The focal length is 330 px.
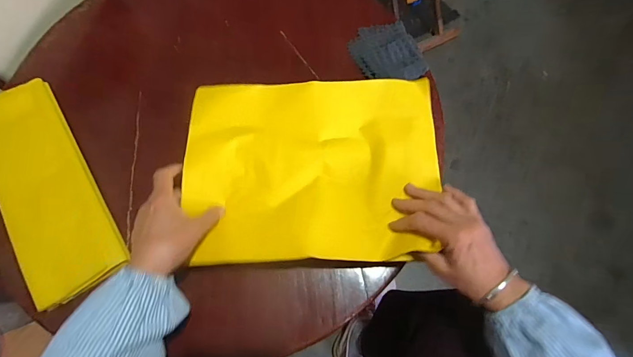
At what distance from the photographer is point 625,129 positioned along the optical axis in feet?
4.12

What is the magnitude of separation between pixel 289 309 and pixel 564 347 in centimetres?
31.1

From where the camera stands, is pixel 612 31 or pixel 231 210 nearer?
pixel 231 210

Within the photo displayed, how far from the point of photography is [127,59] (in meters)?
0.60

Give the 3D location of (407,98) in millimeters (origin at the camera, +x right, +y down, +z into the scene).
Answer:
(138, -122, 502)

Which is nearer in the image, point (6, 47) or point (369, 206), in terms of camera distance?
point (369, 206)

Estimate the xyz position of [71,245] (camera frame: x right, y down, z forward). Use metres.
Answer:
(-0.332, 0.091, 0.451)

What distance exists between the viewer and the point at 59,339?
0.31 m

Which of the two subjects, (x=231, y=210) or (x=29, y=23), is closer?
(x=231, y=210)

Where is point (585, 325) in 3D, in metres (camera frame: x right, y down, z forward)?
(0.276, 0.150, 0.337)

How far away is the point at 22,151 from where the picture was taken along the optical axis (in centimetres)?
48.1

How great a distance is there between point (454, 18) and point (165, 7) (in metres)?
1.09

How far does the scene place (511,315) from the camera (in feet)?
1.15

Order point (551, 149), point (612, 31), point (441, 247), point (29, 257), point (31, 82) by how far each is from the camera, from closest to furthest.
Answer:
point (441, 247)
point (29, 257)
point (31, 82)
point (551, 149)
point (612, 31)

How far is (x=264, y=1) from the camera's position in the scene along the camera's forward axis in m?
0.63

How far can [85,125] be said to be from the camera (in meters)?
0.54

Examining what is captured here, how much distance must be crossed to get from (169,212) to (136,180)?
164 millimetres

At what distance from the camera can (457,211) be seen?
0.40m

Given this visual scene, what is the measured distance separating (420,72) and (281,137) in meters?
0.28

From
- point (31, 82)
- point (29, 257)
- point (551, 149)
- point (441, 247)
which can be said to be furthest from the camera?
point (551, 149)

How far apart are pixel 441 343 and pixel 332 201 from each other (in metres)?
0.24

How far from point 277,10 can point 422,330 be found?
0.60 metres

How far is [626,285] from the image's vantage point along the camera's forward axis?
974 mm
